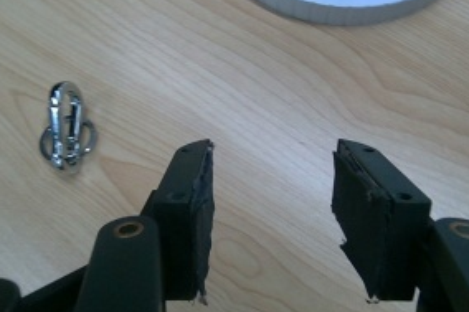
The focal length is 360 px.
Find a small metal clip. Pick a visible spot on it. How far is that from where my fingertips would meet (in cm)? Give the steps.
Where the fingertips would meet: at (272, 169), depth ≈ 11.2 cm
Small metal clip: at (60, 136), depth ≈ 18.4 cm
Ahead = object depth - fingertip depth = 18.4 - 11.2 = 7.2 cm
Right of the fingertips ≈ -10.3 cm
Down from the fingertips ≈ -1.3 cm
Straight-line distance = √(ahead² + right² + down²) = √(7.2² + (-10.3)² + (-1.3)²) = 12.6 cm
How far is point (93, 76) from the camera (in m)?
0.21
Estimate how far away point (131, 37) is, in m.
0.22
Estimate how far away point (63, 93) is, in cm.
18.6
